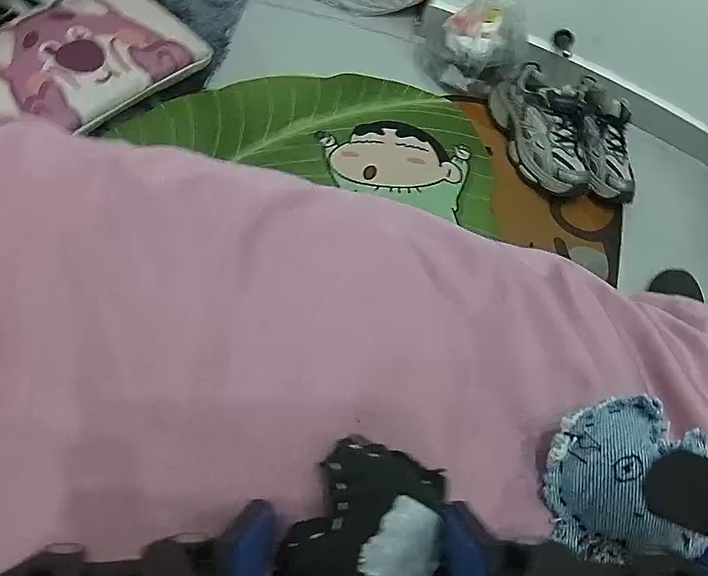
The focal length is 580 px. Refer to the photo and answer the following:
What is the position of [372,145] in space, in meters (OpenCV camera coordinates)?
(0.028, -0.226, 0.890)

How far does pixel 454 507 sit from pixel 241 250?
0.348 feet

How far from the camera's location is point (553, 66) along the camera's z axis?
99.9 cm

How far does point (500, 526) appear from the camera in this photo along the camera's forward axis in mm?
161

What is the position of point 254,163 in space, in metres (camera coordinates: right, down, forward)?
(-0.142, -0.183, 0.817)

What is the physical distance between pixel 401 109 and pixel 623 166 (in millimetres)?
396

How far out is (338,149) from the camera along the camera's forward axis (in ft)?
2.85

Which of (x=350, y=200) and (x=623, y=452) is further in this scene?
(x=350, y=200)

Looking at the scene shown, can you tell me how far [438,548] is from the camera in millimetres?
141

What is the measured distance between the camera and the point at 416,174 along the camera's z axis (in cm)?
87.7

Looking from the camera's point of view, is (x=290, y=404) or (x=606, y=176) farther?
(x=606, y=176)

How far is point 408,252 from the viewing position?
20.4 centimetres

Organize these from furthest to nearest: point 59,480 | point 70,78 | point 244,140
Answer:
point 244,140, point 70,78, point 59,480

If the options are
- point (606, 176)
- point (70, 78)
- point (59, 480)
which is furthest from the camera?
point (606, 176)

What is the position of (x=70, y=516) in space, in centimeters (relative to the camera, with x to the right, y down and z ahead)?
(-7.9, 6.0, 13.6)

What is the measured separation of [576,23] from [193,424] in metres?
1.15

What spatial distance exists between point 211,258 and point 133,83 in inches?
27.48

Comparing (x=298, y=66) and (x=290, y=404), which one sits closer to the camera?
(x=290, y=404)

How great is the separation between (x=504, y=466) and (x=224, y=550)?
0.10 metres

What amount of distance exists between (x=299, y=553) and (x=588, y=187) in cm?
89.5

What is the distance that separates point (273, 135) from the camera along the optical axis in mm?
855

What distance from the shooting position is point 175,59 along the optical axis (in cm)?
80.5

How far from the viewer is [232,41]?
0.96 m
